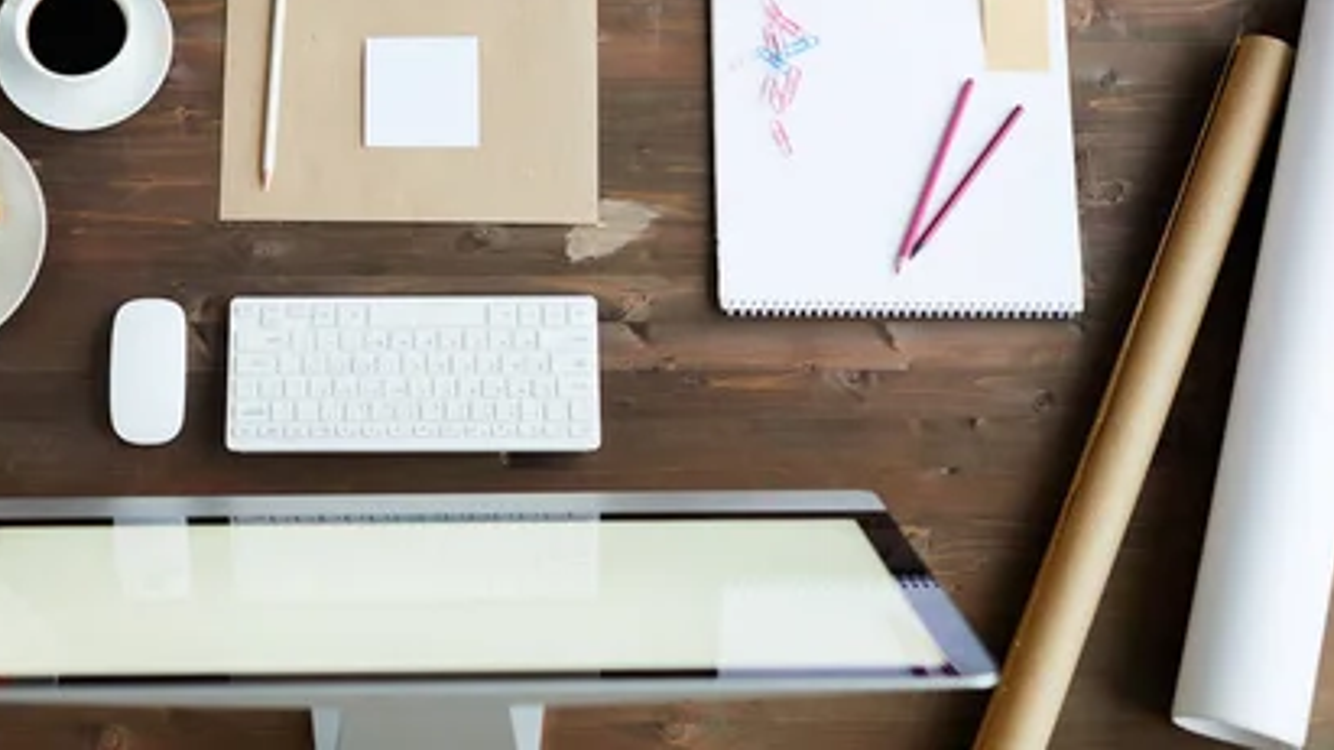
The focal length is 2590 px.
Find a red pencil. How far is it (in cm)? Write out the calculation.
Position in the image: (933, 176)
Edges: (894, 271), (972, 79)
Size in pixels = sqrt((972 - 894)^2 + (271 - 79)^2) = 207 px
True size: about 16.4 cm
Depth = focal length * true size / size in pixels = 2590 * 16.4 / 207 = 205.2 cm
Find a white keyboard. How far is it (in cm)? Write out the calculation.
Position in the image: (413, 375)
Edges: (232, 375), (598, 375)
Size in pixels = 598 - 232 = 366 px
True size: about 28.5 cm
Depth = focal length * true size / size in pixels = 2590 * 28.5 / 366 = 201.7 cm
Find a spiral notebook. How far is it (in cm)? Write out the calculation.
Position in the image: (877, 141)
Edges: (712, 30), (1079, 258)
Size in pixels = sqrt((1079 - 712)^2 + (258 - 30)^2) = 432 px
True size: about 34.4 cm
Depth = focal length * true size / size in pixels = 2590 * 34.4 / 432 = 206.2 cm
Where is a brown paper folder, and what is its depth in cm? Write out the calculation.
Position in the image: (413, 180)
Edges: (225, 99), (595, 99)
Size in pixels = 595 - 225 = 370 px
True size: about 29.6 cm
Depth = focal length * true size / size in pixels = 2590 * 29.6 / 370 = 207.2 cm
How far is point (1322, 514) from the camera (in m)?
1.925
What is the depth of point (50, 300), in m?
2.032
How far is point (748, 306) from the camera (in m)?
2.024
